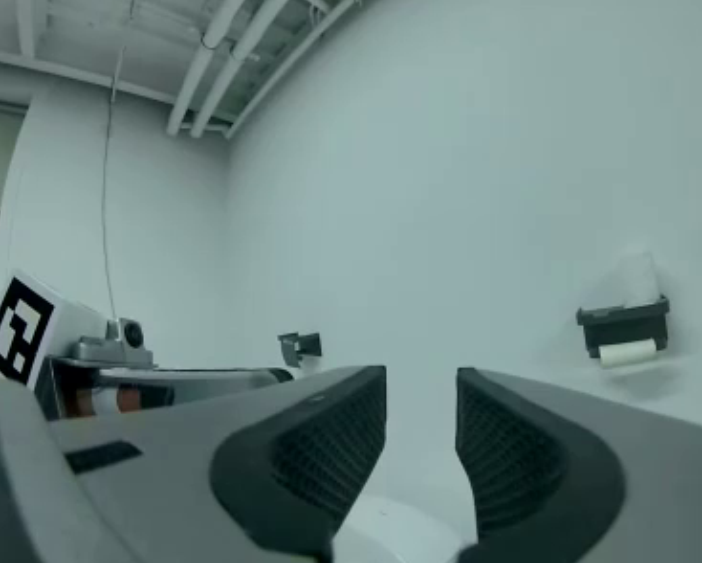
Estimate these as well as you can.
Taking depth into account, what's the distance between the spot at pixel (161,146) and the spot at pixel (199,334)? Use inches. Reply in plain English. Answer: The vector from the spot at pixel (161,146) to the spot at pixel (199,334) has a length of 57.0 in.
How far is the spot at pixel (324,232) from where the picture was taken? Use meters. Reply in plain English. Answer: Measured from the camera, the spot at pixel (324,232) is 1.200 m away.
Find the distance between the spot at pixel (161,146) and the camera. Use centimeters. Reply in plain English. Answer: The z-distance from the camera to the spot at pixel (161,146) is 204.2 cm.
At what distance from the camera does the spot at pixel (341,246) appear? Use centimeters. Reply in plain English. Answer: In camera coordinates, the spot at pixel (341,246) has a depth of 111.3 cm.
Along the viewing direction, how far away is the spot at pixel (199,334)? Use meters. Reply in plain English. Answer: The spot at pixel (199,334) lies at roughly 2.004 m from the camera.
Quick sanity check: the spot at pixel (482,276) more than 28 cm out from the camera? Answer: yes
